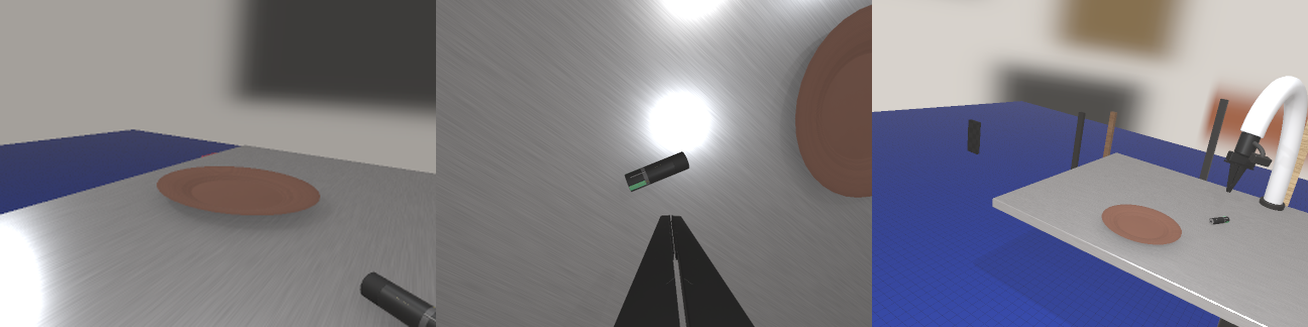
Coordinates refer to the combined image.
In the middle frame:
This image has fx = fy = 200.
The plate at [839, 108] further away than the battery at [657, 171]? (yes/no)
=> yes
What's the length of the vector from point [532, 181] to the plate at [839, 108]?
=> approx. 37.8 cm
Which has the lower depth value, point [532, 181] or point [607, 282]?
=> point [532, 181]
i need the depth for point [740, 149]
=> approx. 24.4 cm
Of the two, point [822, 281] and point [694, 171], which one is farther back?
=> point [822, 281]
